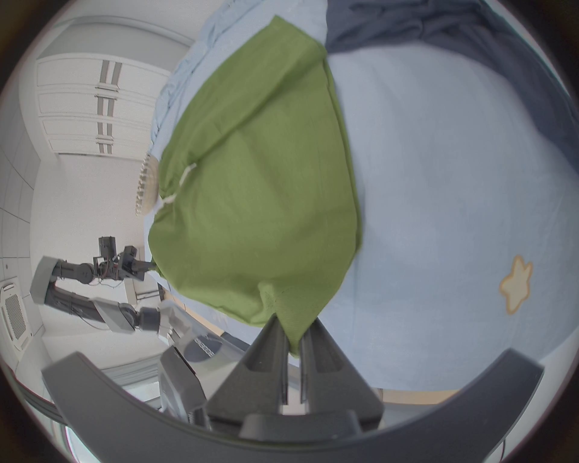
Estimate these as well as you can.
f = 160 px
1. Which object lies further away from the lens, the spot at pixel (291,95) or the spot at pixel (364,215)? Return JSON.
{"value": "spot at pixel (291,95)"}
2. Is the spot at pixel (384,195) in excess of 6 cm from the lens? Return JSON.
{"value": true}
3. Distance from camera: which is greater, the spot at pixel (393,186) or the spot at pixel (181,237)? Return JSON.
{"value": "spot at pixel (181,237)"}
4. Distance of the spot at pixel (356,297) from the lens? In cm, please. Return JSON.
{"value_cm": 10.3}
